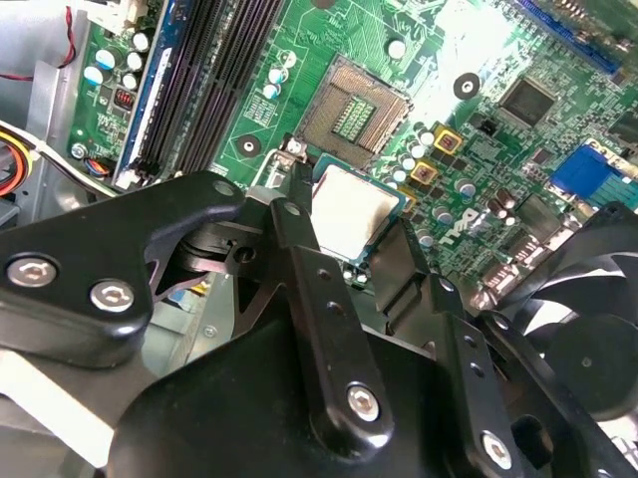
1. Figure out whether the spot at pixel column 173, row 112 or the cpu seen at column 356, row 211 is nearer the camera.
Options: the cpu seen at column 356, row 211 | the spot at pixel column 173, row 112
the cpu seen at column 356, row 211
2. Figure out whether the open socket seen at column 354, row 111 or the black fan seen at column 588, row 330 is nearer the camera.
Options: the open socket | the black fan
the black fan
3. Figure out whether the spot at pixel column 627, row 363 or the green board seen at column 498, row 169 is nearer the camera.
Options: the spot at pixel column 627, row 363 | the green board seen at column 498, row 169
the spot at pixel column 627, row 363
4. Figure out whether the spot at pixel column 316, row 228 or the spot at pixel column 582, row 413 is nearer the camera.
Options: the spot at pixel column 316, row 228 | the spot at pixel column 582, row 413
the spot at pixel column 582, row 413
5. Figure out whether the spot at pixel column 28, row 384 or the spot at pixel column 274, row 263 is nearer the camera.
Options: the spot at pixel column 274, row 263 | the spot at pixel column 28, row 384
the spot at pixel column 28, row 384
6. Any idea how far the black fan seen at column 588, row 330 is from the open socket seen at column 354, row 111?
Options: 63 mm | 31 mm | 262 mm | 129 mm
129 mm
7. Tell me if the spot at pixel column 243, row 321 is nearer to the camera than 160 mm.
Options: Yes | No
Yes
